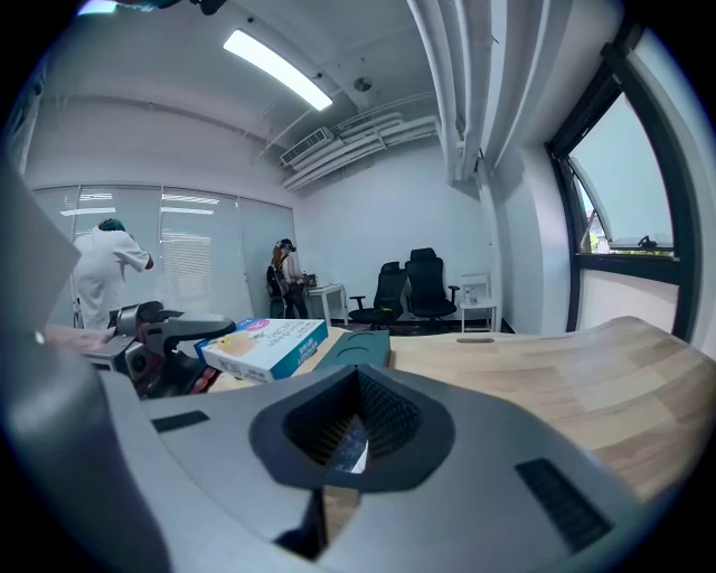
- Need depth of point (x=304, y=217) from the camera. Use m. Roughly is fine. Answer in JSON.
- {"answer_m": 3.2}
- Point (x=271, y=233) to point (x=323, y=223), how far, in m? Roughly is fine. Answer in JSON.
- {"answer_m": 1.0}
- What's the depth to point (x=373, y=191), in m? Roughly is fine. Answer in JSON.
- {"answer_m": 2.5}
